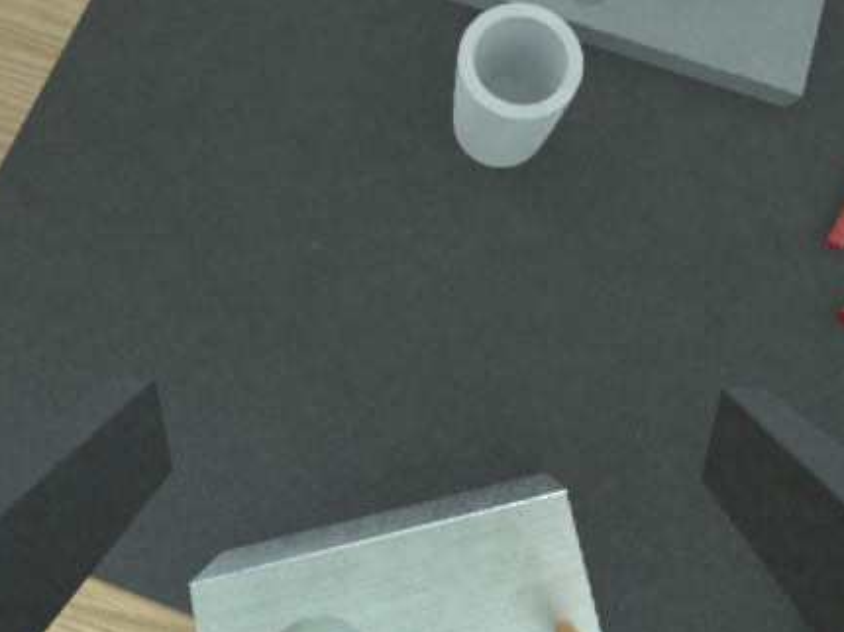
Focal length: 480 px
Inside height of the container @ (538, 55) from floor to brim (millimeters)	31
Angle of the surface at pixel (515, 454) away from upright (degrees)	90
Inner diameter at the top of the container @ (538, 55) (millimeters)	30
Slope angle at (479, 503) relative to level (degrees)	89
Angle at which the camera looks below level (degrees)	84
